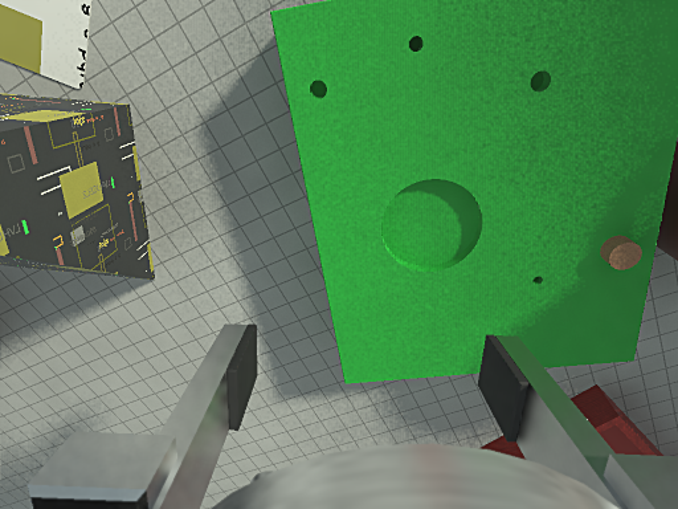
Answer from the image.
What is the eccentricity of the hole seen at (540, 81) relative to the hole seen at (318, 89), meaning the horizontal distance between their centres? 3.2 inches
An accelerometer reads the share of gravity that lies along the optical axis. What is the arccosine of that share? 26 degrees
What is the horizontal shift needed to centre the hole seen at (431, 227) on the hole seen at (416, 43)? 2.8 inches
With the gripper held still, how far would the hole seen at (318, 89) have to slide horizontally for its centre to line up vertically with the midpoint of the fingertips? 2.7 inches
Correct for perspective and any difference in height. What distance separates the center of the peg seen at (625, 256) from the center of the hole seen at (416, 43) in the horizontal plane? 4.8 inches
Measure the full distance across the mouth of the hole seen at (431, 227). 1.7 inches
